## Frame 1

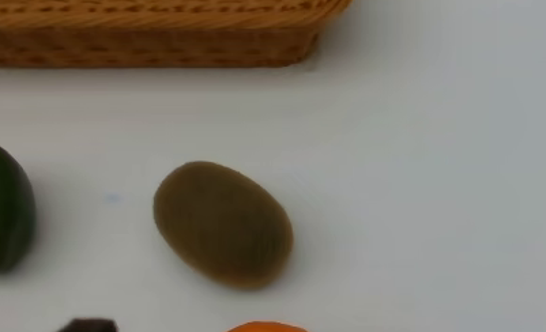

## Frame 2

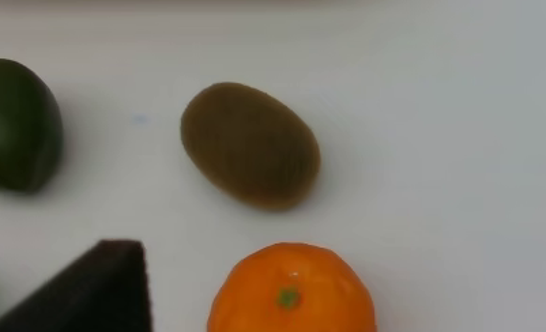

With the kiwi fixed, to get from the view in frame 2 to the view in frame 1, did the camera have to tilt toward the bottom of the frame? No.
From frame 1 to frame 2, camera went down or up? Down.
